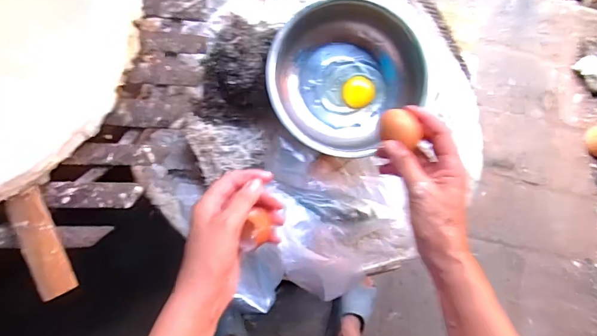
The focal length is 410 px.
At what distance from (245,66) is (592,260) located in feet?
4.485

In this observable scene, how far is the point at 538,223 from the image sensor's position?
4.295ft

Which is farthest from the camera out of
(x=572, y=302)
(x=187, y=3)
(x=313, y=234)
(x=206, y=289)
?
(x=572, y=302)

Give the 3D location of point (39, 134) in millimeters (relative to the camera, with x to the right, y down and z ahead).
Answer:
(-225, -30, 364)

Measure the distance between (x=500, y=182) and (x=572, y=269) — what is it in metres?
0.356

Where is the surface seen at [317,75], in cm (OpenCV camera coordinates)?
(2.6, -12.9, 55.6)

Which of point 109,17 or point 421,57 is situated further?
point 421,57

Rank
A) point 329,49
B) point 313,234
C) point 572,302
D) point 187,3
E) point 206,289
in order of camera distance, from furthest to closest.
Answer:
point 572,302, point 329,49, point 313,234, point 187,3, point 206,289

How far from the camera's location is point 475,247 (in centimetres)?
124.3

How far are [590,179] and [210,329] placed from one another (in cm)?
135.9

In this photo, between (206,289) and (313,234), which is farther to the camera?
(313,234)

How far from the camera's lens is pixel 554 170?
1.263 metres

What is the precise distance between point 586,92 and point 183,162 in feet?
4.353

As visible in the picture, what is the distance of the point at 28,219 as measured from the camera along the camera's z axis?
372mm

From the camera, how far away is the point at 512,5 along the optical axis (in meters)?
1.271

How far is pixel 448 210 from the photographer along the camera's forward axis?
0.372 m

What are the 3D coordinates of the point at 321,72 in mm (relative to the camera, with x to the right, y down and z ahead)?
(32, -133, 556)

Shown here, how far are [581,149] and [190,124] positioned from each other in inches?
50.57

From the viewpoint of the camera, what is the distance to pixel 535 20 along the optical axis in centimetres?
127.0

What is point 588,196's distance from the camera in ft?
4.168

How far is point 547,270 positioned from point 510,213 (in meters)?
0.209

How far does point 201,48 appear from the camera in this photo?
402 mm

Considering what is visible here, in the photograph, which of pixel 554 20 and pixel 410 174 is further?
pixel 554 20
